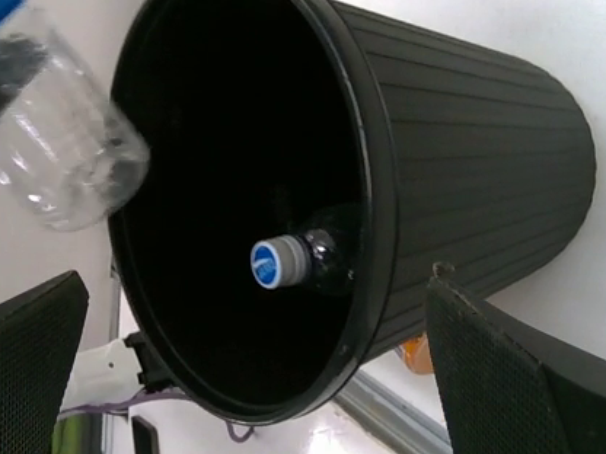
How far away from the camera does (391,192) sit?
0.22m

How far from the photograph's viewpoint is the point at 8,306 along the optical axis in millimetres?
113

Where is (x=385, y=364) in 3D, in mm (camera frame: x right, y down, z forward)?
(82, 138, 578)

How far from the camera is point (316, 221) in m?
0.38

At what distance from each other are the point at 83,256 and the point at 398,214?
0.87 meters

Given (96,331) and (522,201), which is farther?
(96,331)

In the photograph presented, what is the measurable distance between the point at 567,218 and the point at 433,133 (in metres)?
0.19

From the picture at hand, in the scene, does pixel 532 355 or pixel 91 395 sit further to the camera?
pixel 91 395

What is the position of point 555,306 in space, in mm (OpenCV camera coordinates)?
(191, 60, 440)

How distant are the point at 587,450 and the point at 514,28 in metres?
0.42

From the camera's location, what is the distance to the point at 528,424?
0.09 m

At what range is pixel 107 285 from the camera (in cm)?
103.6

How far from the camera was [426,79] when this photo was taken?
0.26m

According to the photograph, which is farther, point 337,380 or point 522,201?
point 522,201

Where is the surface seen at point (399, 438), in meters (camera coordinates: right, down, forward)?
(0.096, 0.210, 0.573)

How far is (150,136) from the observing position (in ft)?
1.25

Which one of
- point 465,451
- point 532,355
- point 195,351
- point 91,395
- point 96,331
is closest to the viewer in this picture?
point 532,355

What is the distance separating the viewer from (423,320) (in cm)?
28.6

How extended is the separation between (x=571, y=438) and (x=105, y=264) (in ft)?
3.35

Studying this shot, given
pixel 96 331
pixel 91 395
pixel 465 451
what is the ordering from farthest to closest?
pixel 96 331 → pixel 91 395 → pixel 465 451

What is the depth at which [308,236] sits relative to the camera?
364 mm

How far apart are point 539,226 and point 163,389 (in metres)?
0.51

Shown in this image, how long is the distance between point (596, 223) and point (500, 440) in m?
0.36
